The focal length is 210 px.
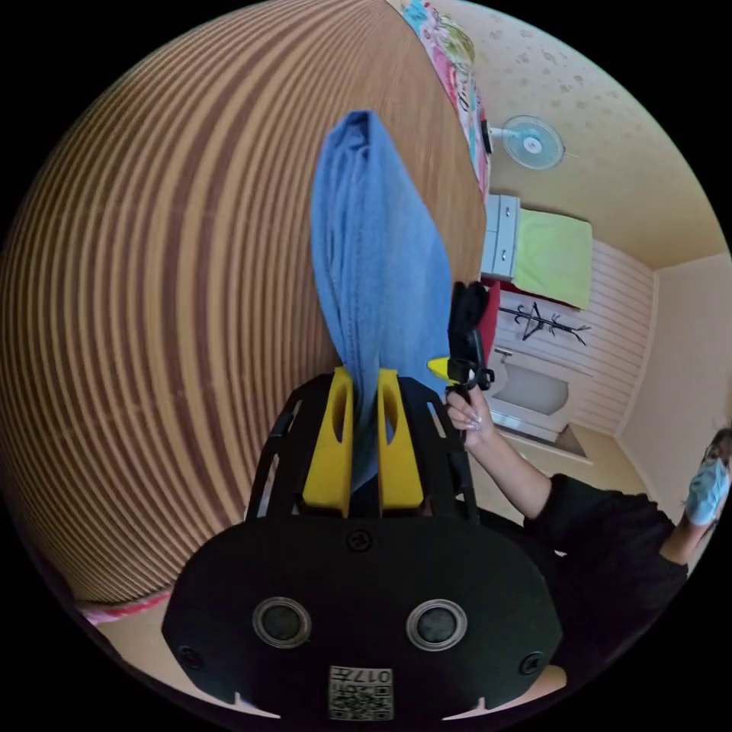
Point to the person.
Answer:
[609,549]

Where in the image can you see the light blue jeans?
(373, 252)

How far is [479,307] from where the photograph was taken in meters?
0.66

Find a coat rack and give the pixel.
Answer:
(551,325)

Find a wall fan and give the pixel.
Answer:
[534, 143]

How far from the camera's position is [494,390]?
2.46m

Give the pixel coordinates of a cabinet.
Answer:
(504, 238)

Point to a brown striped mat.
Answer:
[152, 303]

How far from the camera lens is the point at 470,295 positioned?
64.4 cm
